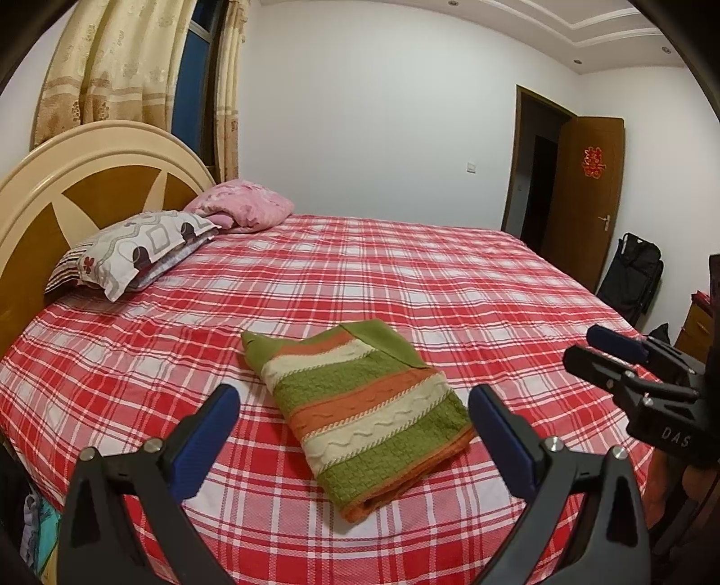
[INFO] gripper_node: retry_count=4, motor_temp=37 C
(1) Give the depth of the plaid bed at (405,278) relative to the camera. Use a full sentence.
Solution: The z-distance from the camera to the plaid bed at (405,278) is 75.2 cm.
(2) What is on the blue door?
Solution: The door is brown, not blue, and it has a red decoration on it.
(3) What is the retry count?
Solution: 4 retries
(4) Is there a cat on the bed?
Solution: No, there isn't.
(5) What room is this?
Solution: It is a bedroom.
